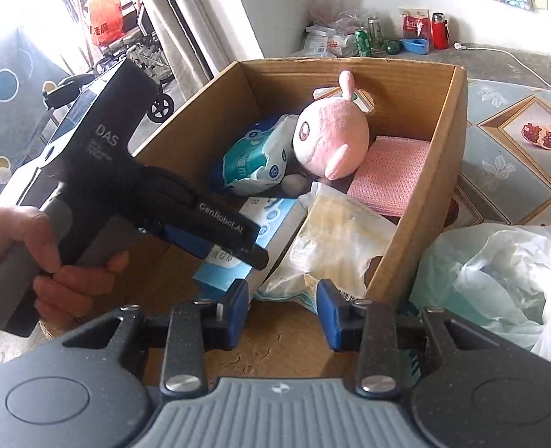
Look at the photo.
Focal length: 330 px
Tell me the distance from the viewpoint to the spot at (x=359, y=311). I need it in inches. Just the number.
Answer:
3.7
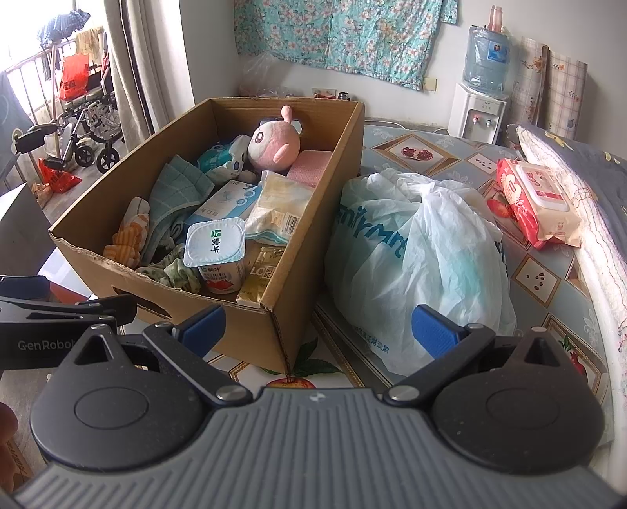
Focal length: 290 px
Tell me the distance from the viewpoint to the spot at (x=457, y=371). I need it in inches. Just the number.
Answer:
2.4
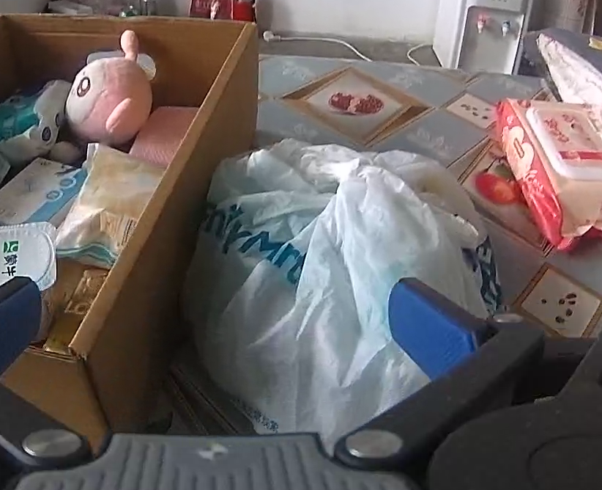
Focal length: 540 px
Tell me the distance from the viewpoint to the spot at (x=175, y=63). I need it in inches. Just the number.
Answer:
19.8
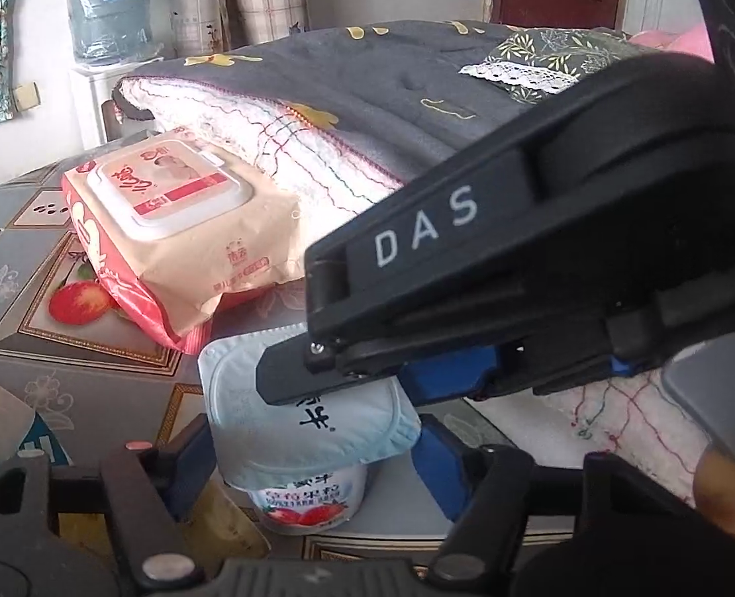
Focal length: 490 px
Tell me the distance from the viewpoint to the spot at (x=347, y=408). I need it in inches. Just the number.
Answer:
5.2
